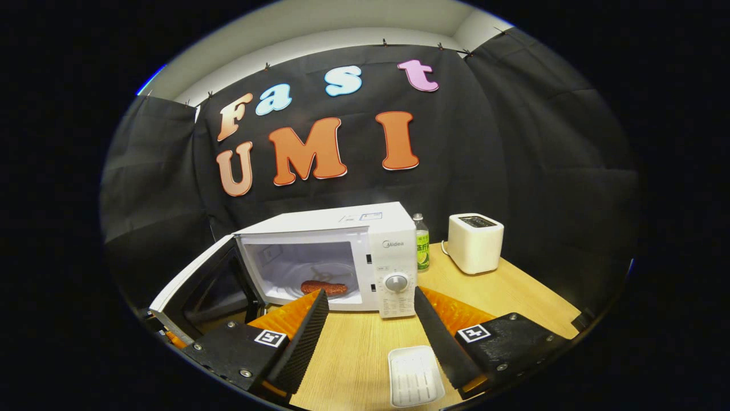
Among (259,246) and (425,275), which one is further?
(425,275)

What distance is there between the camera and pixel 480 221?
46.4cm

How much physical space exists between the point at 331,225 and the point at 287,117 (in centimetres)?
70.9

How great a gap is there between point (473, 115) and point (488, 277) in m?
0.780

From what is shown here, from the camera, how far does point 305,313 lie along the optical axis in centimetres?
10.0

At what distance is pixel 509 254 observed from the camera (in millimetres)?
670

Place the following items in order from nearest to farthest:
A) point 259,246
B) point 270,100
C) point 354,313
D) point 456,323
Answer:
1. point 456,323
2. point 354,313
3. point 259,246
4. point 270,100

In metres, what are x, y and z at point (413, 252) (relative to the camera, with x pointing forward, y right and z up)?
(0.276, 0.074, -0.075)

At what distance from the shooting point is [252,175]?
0.738 meters

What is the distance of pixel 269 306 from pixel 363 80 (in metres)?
1.061

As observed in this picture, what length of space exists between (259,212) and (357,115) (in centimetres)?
68.6

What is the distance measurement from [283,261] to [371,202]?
0.434 meters

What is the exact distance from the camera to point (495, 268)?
399 mm

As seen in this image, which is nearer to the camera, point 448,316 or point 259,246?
point 448,316

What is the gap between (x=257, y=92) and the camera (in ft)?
2.095

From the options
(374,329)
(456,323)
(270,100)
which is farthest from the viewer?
(270,100)

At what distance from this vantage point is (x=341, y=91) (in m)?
0.663

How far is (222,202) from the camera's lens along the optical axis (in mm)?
747

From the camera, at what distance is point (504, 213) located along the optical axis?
0.689 meters

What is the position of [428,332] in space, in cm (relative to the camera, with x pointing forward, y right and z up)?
(9.2, 4.3, -9.5)

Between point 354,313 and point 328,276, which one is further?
point 328,276

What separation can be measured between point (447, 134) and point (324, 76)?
0.680 meters

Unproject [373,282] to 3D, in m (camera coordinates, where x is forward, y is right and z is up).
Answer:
(0.322, 0.013, -0.157)
